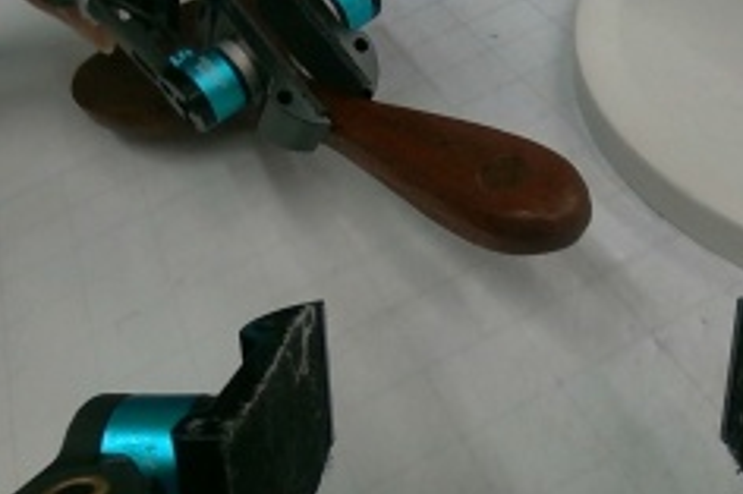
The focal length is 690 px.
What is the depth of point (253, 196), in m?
0.203
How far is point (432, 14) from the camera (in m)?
0.242
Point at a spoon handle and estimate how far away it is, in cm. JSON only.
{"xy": [470, 177], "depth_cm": 12.8}
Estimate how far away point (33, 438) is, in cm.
16.6
